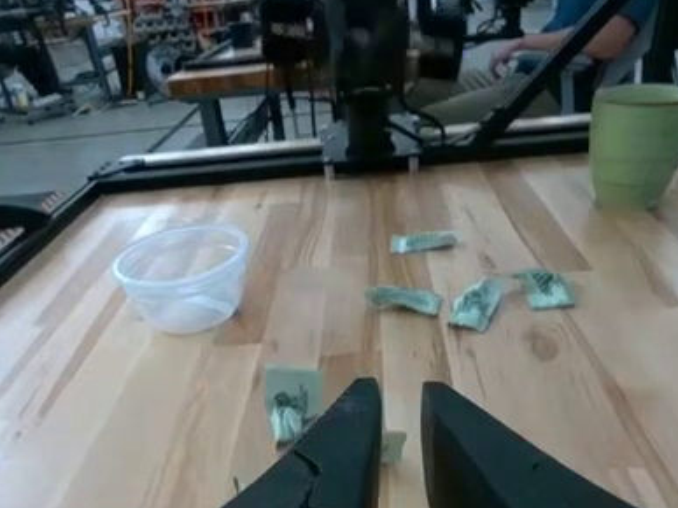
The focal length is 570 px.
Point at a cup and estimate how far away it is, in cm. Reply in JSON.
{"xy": [640, 112], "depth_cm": 50.2}
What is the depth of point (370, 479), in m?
0.07
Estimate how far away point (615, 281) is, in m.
0.44
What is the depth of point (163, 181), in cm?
74.7
